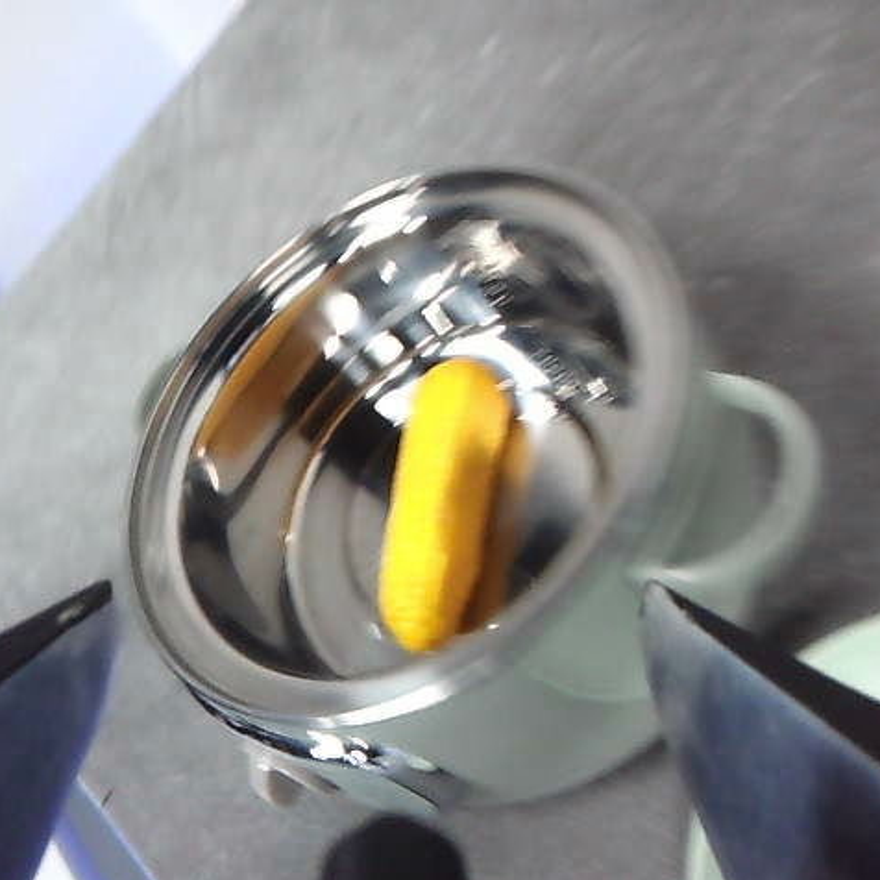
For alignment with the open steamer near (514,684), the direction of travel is right.
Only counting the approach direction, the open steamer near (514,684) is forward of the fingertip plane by 8.5 cm.
